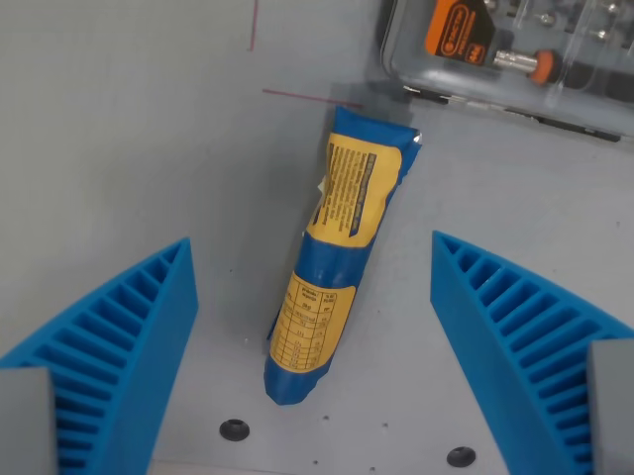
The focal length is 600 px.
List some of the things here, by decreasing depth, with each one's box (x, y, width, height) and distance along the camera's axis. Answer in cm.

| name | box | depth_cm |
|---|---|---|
| blue yellow tube package | [264, 108, 156, 297] | 25.5 |
| orange black screwdriver | [493, 49, 101, 40] | 24.6 |
| clear plastic tool case | [381, 0, 253, 142] | 24.6 |

